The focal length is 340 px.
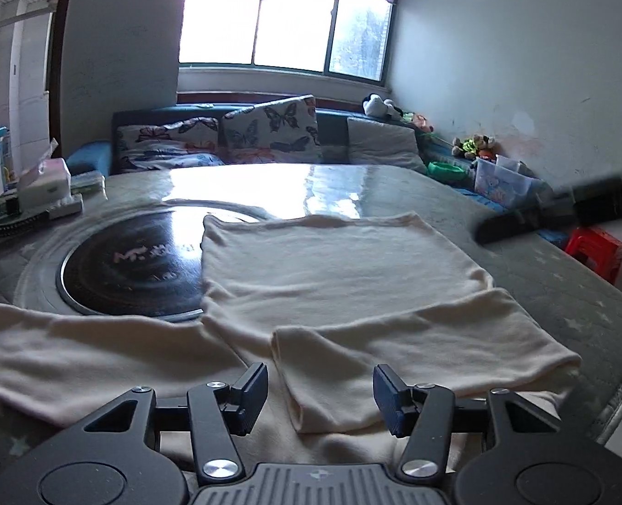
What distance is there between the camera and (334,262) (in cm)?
33.4

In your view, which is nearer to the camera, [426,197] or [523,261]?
[523,261]

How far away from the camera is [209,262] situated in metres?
0.306

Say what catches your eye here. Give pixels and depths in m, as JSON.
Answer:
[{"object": "dark round inset plate", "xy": [135, 268], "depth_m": 0.302}, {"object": "tissue box", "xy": [46, 179], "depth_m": 0.387}, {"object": "worktop", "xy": [549, 277], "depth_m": 0.384}]

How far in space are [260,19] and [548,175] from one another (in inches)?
102.03

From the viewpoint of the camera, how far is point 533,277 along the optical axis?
379mm

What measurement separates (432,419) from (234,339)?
154mm

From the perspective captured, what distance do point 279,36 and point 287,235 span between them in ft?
9.730

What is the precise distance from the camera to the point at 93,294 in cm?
25.7

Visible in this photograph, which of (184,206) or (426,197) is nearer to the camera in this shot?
(184,206)

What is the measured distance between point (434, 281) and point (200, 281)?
8.83 inches

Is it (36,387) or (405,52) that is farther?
(405,52)

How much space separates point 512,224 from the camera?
4.99 inches

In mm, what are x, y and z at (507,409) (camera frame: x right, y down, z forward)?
(56, 43, 77)

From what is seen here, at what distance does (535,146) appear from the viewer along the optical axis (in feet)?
6.217

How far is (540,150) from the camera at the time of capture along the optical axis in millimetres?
1860

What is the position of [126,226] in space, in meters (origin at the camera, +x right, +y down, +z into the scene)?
(-0.230, -0.037, 0.384)

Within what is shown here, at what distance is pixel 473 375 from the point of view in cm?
20.6
